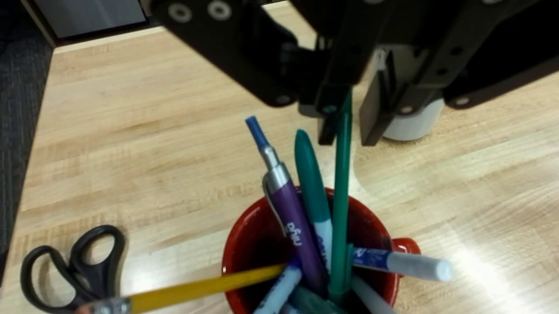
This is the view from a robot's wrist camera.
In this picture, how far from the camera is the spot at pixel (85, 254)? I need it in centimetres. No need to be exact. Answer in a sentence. In camera coordinates, the spot at pixel (85, 254) has a depth of 29 centimeters.
